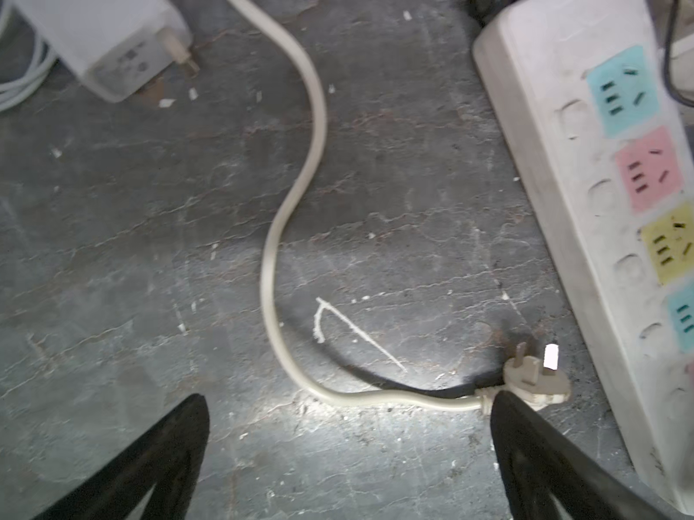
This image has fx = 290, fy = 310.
[INFO] Vertical direction from the tool axis to the white adapter at (115, 40) in wrist view: up
[INFO] planar TCP move to the power strip at (566, 62): 4.4 in to the right, then 3.9 in up
[INFO] sideways alignment to the white adapter at (115, 40): 3.8 in to the left
[INFO] approach-axis distance from the gripper tips to the power strip at (566, 62): 4.3 in
